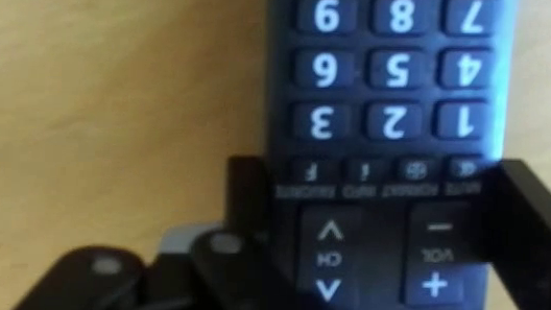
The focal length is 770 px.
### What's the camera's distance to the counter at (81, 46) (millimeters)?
173 mm

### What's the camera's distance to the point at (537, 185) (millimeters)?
154 mm

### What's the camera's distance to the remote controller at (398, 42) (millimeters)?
148 mm

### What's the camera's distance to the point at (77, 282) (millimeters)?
111 mm

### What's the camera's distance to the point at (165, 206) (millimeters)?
185 mm

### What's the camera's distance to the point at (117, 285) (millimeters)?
111 mm

